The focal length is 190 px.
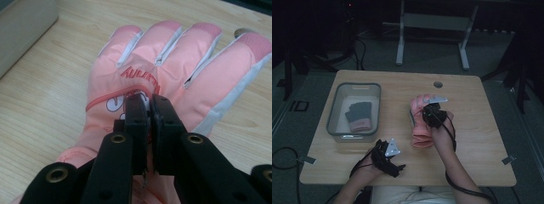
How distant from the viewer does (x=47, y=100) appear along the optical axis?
0.729 feet

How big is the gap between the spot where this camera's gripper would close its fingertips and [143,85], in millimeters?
19

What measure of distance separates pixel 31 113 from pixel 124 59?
0.14 m

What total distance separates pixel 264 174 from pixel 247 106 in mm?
225

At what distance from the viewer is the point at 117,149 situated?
0.07 meters

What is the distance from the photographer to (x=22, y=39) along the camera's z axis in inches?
9.20

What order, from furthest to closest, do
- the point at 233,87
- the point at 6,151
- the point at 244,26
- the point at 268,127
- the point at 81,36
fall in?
the point at 244,26
the point at 81,36
the point at 268,127
the point at 6,151
the point at 233,87

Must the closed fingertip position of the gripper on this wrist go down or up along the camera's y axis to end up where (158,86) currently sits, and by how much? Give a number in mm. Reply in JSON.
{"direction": "up", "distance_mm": 19}

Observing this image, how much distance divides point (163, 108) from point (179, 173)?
0.101 feet

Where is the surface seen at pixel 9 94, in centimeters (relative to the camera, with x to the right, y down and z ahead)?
(-15.8, -1.0, 22.0)

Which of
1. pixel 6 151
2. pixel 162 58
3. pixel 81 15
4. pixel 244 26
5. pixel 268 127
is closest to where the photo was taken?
pixel 162 58

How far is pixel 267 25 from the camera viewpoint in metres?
0.35

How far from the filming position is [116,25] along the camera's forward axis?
0.992ft

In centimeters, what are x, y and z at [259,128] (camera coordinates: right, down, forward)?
(15.4, 3.4, 23.9)

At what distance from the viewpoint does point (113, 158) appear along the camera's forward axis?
62 mm

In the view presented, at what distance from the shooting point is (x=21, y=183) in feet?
0.58

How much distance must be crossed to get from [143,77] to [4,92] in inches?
7.81

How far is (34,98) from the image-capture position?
22.1 cm

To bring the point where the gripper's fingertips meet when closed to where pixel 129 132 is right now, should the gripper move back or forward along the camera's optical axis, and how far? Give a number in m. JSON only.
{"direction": "back", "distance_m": 0.034}

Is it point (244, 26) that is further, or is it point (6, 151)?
point (244, 26)

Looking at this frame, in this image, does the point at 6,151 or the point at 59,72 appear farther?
the point at 59,72

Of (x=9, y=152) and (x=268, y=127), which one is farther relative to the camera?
(x=268, y=127)

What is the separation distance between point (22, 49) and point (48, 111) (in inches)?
3.93

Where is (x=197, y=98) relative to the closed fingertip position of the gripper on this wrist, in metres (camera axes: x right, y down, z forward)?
(0.035, -0.011, 0.004)

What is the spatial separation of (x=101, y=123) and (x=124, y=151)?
62mm

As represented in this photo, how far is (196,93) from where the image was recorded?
0.389 ft

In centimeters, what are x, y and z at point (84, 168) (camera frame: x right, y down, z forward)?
(-1.9, 2.4, 6.5)
